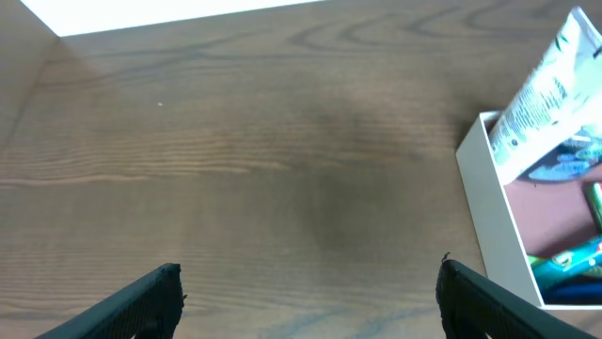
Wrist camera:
Prompt: How far off is pixel (275,91) from whoever took this picture? I need it in m. Reply in plain English.
Response: 0.493m, roughly.

Prompt: pixel (430,291) further than 0.038m from cam
Response: yes

Prompt: Report the depth value at pixel (451,151). I need it in m. Reply in plain English.
Response: 0.407m or so.

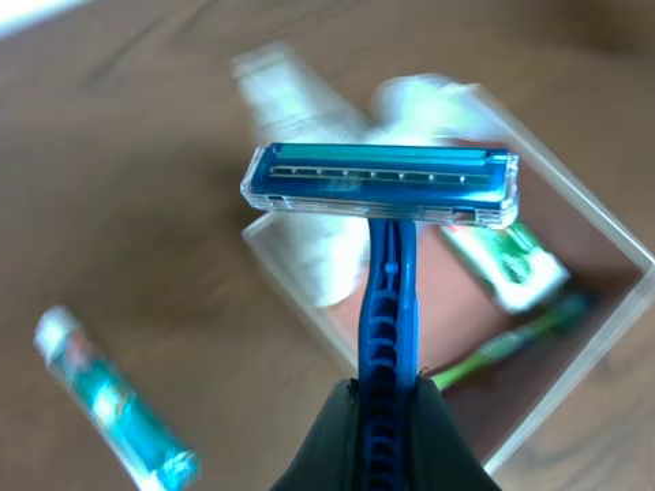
Prompt: How far off is pixel (566,450) from whoever took this picture? I need it in m. Reply in plain English.
Response: 0.309m, roughly.

Prompt: pixel (182,221) further than 0.3m from cam
Response: yes

Prompt: Report the depth value at pixel (246,101). I need it in m. Reply in plain English.
Response: 0.423m or so.

